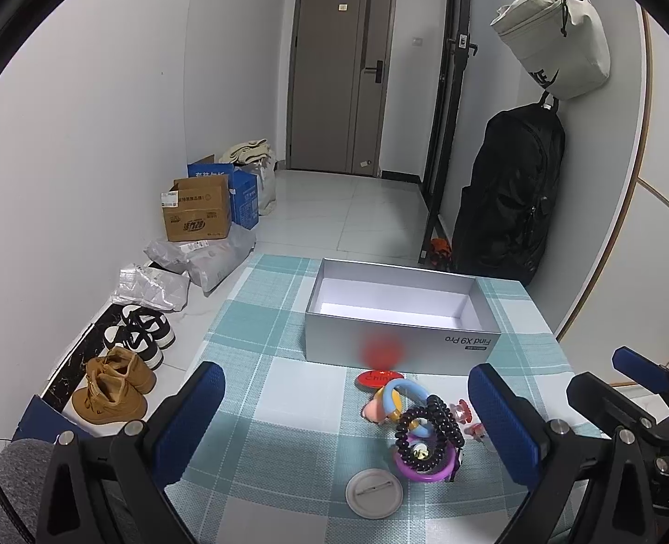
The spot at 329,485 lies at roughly 0.166 m from the camera.
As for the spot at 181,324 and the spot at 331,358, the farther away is the spot at 181,324.
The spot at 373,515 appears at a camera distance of 0.146 m.
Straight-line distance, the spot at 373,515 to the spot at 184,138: 1.420 m.
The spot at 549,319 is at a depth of 0.472 m.
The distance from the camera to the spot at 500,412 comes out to 0.074 m.
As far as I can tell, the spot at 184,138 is 1.082 m from the camera.
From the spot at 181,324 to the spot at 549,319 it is 1.044 m.
